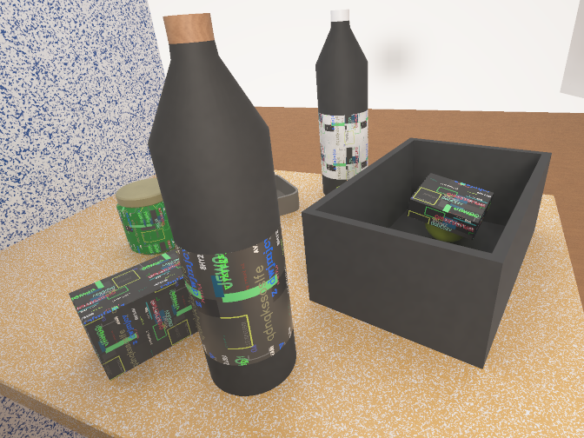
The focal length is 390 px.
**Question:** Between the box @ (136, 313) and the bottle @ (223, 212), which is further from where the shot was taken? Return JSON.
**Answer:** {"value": "box"}

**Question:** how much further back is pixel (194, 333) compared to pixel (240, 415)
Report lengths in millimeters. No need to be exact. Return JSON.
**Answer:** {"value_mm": 97}

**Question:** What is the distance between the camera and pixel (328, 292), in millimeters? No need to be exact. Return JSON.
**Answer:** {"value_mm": 442}

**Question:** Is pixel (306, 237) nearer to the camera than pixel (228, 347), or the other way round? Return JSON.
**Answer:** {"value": "pixel (228, 347)"}

